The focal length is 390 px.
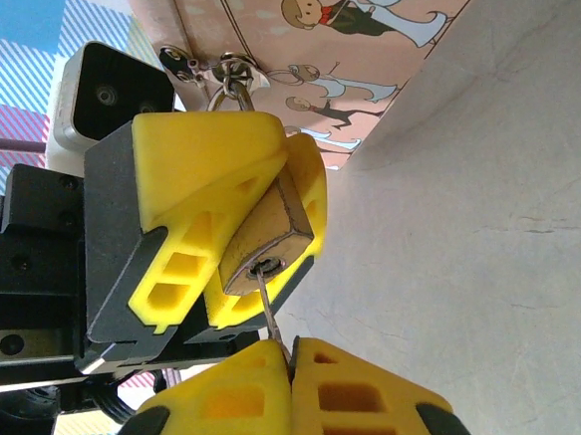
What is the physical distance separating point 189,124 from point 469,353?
13.7cm

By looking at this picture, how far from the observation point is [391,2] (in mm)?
92

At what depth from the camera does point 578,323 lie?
0.12 meters

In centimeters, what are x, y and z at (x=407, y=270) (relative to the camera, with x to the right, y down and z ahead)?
(5.8, 2.6, 19.6)

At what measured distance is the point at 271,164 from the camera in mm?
92

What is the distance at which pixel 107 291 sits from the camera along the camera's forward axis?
0.302ft

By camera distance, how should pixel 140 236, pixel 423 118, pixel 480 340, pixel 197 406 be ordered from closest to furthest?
pixel 197 406 < pixel 140 236 < pixel 480 340 < pixel 423 118

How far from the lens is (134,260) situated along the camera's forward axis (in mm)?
88

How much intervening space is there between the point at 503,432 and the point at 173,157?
0.14 meters

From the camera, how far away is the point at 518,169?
151mm

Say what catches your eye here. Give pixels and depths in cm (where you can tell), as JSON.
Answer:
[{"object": "padlock", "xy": [268, 239], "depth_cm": 9.3}, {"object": "key", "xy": [271, 320]}, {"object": "pink tin", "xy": [369, 35], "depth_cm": 10.4}]

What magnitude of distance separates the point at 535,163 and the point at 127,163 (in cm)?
14.0

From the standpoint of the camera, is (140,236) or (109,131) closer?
(140,236)

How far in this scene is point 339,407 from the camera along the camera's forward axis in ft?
0.24

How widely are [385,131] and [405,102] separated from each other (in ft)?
0.07

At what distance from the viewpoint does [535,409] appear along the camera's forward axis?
13.1 centimetres

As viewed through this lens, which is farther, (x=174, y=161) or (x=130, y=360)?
(x=130, y=360)

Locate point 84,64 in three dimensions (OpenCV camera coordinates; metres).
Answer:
(-0.080, -0.060, 0.149)
